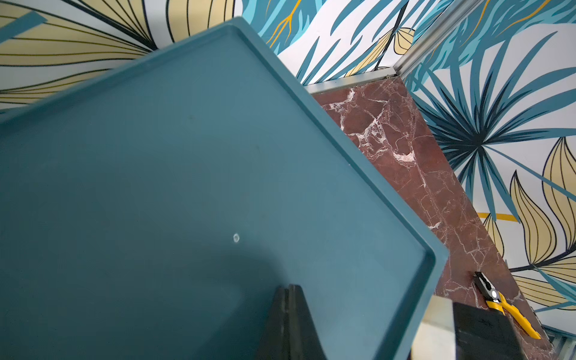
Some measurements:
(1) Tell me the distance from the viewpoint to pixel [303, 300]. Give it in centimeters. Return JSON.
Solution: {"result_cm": 8.1}
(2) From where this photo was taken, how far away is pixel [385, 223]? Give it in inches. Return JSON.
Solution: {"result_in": 4.9}
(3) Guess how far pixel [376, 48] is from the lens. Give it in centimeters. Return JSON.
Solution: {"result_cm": 46.3}
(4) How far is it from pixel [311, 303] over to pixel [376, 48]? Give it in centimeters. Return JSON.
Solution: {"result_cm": 53.4}
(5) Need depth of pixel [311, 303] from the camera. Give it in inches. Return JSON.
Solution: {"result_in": 3.8}
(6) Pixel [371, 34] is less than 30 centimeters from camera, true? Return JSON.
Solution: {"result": false}
